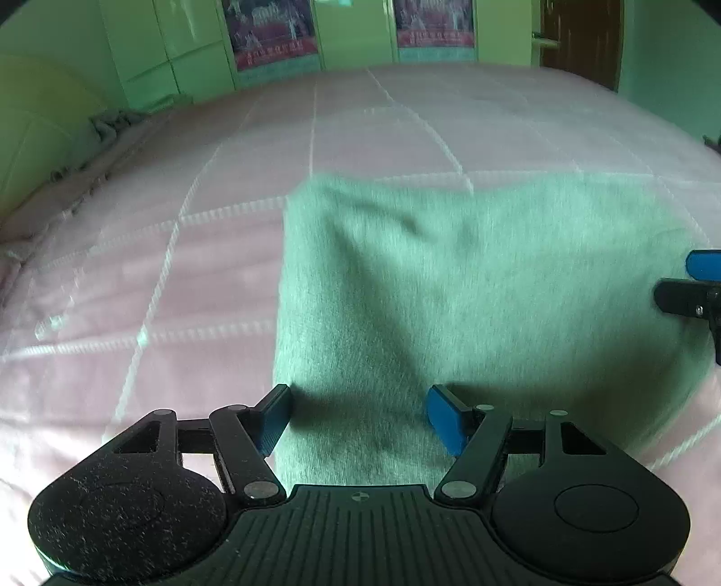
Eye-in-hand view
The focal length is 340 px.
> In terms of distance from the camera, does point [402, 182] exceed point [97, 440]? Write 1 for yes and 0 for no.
1
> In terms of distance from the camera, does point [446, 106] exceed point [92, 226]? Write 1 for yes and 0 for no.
1
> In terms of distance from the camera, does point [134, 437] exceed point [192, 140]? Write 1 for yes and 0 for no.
0
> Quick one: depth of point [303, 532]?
0.047 metres
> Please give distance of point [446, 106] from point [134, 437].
0.615 metres
